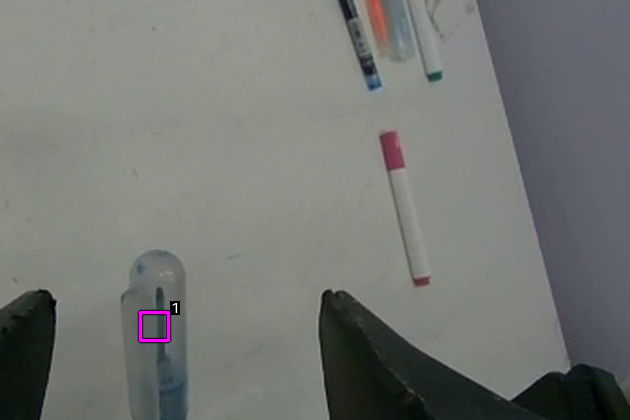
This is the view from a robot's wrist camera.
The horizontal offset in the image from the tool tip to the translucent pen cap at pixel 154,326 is 0.9 cm left.
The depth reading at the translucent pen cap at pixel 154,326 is 15.1 cm.
